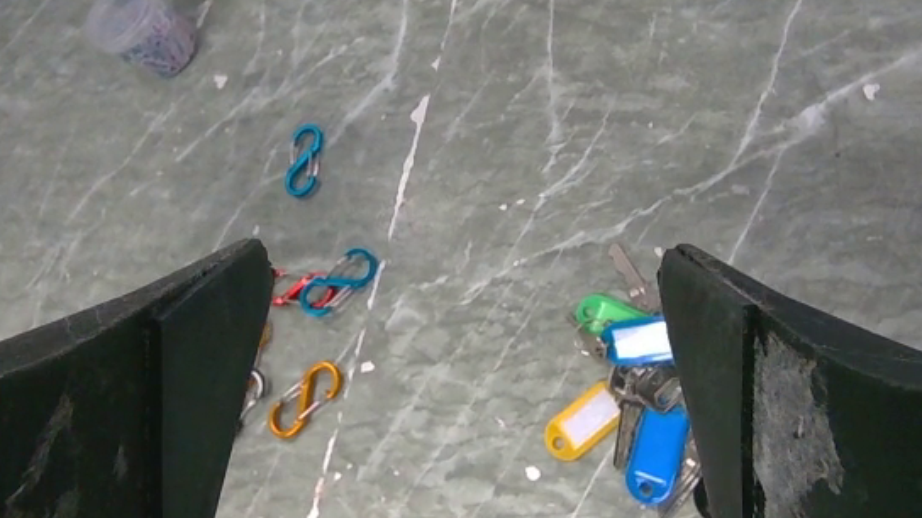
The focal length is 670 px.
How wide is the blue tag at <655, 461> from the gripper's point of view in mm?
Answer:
22 mm
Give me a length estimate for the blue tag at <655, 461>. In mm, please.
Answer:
43 mm
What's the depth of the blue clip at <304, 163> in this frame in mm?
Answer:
452 mm
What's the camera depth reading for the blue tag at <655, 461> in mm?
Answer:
314 mm
